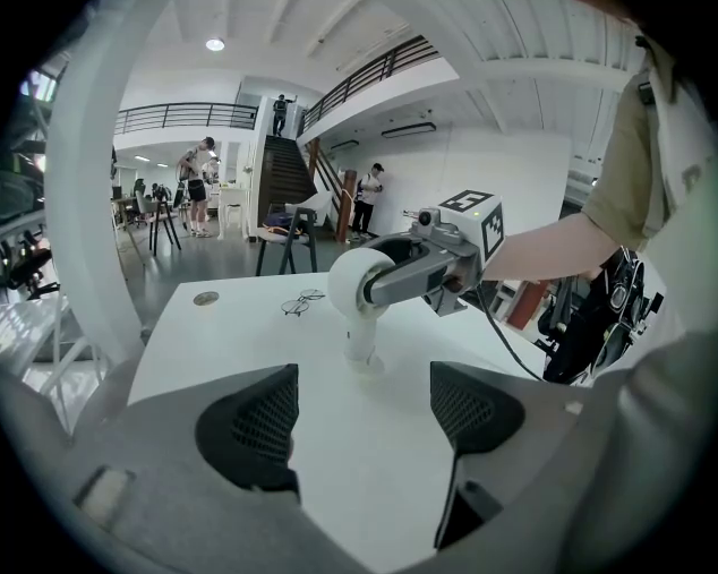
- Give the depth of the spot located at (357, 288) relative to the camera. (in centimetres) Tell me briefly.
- 14.9 cm or so.
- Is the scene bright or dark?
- Bright
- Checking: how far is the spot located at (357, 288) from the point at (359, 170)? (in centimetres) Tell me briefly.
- approx 483.9 cm
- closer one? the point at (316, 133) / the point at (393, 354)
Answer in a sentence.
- Pretty sure it's the point at (393, 354).
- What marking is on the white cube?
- It has black-and-white square fiducial-style markers on its faces.
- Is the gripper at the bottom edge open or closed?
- Open
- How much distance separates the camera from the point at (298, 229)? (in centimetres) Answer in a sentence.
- It's roughly 105.6 cm from the lens.
